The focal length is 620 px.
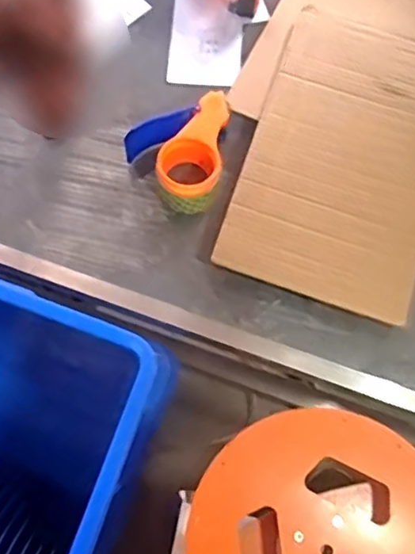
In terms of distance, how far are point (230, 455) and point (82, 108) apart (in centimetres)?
53.1

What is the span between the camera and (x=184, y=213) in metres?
0.824

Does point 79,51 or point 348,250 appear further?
point 79,51

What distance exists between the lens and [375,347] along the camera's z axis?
777 millimetres

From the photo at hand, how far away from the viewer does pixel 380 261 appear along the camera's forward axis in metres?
0.798

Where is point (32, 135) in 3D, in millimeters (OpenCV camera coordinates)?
(-247, -200, 867)

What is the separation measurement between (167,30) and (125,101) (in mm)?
139

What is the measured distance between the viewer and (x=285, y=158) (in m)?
0.826

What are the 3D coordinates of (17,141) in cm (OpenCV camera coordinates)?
(-26.9, -19.1, 86.5)

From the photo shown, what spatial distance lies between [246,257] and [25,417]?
0.568m

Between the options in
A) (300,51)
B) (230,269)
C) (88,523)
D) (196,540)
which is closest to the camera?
(196,540)

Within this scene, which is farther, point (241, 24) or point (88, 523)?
point (241, 24)

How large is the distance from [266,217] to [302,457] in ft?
1.010

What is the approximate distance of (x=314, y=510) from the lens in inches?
24.89

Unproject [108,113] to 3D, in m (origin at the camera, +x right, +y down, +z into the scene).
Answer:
(-0.143, -0.234, 0.883)

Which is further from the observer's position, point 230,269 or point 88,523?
point 230,269

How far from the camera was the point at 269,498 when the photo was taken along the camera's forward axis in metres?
0.637

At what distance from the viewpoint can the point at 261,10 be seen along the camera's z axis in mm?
948

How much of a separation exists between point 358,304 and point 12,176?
1.619ft

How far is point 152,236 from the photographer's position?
0.821 metres

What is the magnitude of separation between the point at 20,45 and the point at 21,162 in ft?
0.620

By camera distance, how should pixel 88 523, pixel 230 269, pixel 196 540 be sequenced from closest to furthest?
1. pixel 196 540
2. pixel 88 523
3. pixel 230 269

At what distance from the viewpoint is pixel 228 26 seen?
3.104 ft
